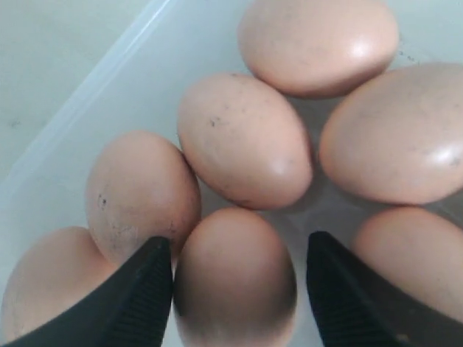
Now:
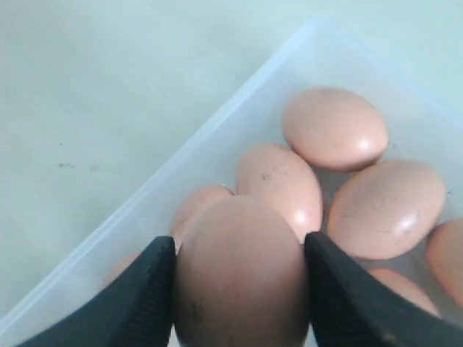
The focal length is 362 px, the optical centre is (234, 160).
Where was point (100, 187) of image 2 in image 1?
[27, 147]
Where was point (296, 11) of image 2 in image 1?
out of view
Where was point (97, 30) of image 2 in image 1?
out of view
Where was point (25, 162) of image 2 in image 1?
out of view
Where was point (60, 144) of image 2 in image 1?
out of view
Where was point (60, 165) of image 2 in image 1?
out of view
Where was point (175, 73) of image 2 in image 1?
out of view
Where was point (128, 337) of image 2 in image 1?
on the gripper
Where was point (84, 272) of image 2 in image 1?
[17, 253]
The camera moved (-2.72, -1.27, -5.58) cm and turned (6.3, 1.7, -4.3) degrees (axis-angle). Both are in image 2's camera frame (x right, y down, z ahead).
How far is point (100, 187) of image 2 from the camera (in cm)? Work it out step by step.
In image 1: (27, 147)
Lens distortion: small
With the camera's turn undone = (27, 147) rotated by (-6.3, -1.7, 4.3) degrees = (13, 171)
Parallax in x = 13 - 100 = -87 px
Pixels from centre = 13 - 234 = -221 px
Depth = (focal length * move right - pixels from centre * move ahead) / parallax = (362 * (-2.72) - (-221) * (-5.58)) / (-87) = (-984.64 - 1233.18) / (-87) = -2217.82 / (-87) = 25.5 cm
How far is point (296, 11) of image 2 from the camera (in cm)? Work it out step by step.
In image 1: out of view, so can't triangulate
Depth ≈ 25.1 cm
